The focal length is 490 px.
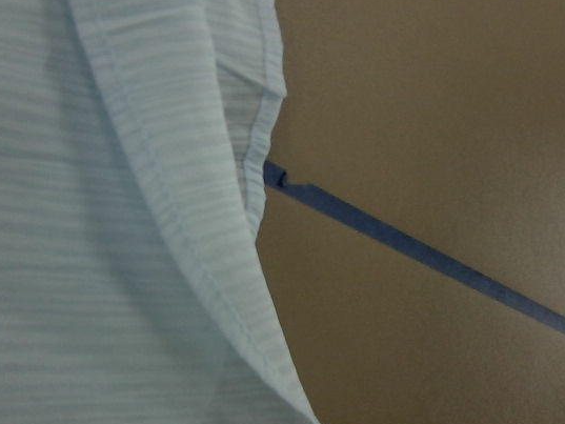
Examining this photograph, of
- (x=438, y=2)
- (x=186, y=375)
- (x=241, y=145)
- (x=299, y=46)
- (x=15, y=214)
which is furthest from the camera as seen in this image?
(x=438, y=2)

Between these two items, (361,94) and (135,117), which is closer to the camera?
(135,117)

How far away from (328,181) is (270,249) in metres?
0.044

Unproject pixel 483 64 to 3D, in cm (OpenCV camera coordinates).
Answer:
(12.2, -8.9, 29.4)

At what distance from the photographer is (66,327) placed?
0.491 feet

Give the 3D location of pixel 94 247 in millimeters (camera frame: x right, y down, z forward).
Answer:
(-60, 11, 156)

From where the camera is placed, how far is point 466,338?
258 mm

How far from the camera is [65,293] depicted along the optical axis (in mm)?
150

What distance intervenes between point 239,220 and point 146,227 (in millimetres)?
33

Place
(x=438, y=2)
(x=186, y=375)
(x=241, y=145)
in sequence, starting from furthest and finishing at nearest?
(x=438, y=2)
(x=241, y=145)
(x=186, y=375)

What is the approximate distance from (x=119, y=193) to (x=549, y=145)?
0.288 metres

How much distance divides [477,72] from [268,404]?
0.226 metres

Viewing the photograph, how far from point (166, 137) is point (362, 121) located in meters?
0.104

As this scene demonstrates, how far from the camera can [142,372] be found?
161 mm

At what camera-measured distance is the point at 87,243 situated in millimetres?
155

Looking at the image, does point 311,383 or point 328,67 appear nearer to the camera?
point 311,383

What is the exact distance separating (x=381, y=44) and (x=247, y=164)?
0.355 ft

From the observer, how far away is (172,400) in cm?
16.6

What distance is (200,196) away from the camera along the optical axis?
17.1 cm

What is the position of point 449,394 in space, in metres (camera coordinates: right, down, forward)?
(0.084, 0.091, 0.246)

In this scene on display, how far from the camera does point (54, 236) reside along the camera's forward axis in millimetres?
149

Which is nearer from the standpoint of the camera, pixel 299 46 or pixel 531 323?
pixel 299 46

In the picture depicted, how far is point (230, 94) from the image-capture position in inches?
7.46
